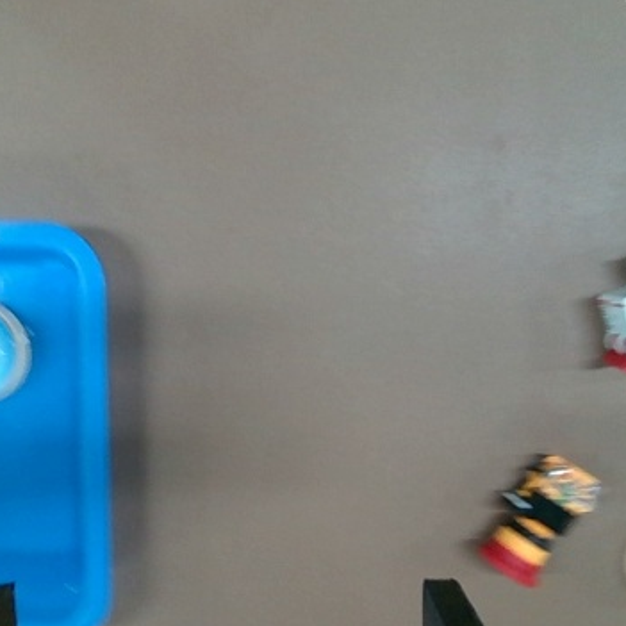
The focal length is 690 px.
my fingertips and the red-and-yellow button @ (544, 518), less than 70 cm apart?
Yes.
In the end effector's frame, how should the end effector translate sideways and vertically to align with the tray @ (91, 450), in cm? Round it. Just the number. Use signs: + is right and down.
[-9, 3]
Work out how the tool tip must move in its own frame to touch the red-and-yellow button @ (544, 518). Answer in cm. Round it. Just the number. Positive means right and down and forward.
[18, 7, 23]
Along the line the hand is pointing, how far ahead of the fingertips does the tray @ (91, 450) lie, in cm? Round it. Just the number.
25
